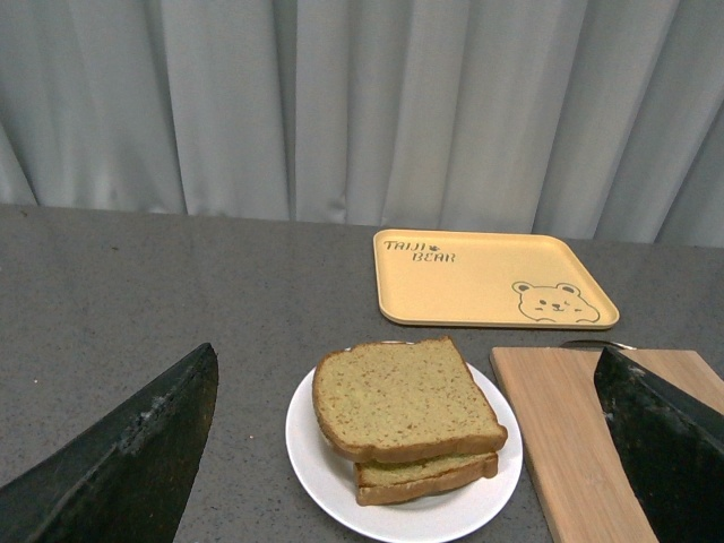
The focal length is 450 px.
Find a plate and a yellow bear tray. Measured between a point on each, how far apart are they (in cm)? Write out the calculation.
Plate: at (444, 517), depth ≈ 32.3 cm
Yellow bear tray: at (438, 277), depth ≈ 63.9 cm
Difference in the image plane ≈ 18.0 cm
Depth difference = 63.9 − 32.3 = 31.6 cm
Distance = √(difference in the image plane² + depth difference²) = √(18.0² + 31.6²) = 36.4 cm
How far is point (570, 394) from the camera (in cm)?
44.7
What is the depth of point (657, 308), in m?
0.608
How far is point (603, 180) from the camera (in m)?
0.711
